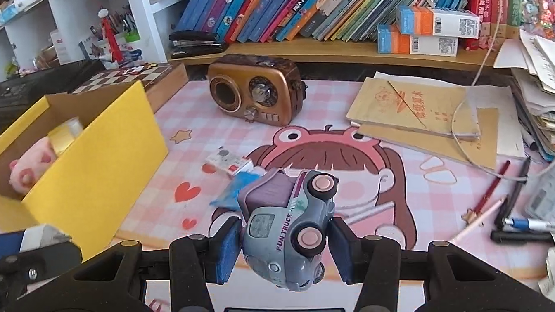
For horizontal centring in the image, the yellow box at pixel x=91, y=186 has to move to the right.
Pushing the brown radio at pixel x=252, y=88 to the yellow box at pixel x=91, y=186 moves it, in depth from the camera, closer
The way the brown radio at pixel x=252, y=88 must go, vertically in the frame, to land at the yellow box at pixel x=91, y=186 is down.
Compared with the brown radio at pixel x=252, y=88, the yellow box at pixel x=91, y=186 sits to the left in the photo.
